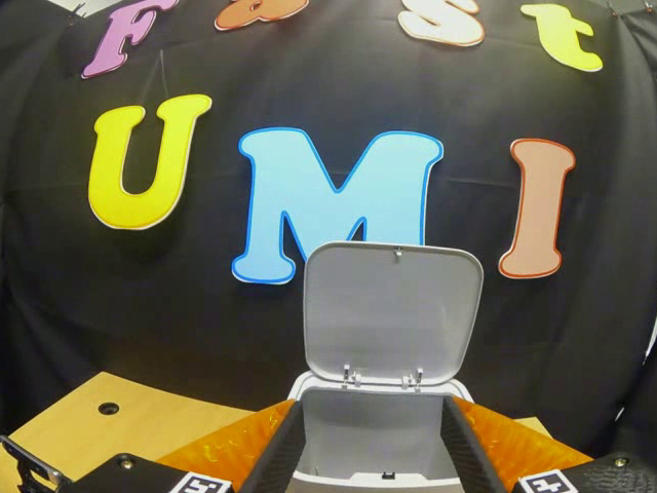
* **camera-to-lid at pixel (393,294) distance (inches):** 13.2
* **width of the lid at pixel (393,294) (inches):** 7.3
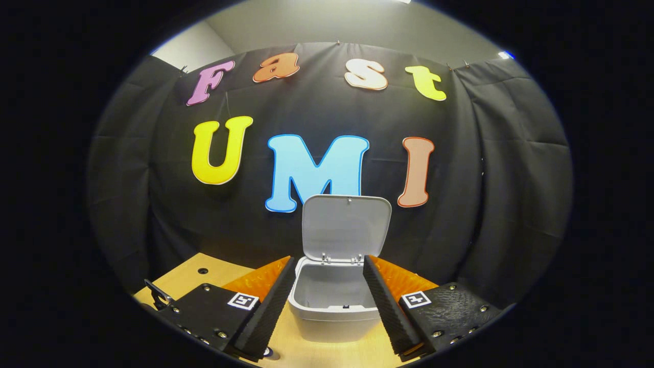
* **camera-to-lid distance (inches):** 13.1
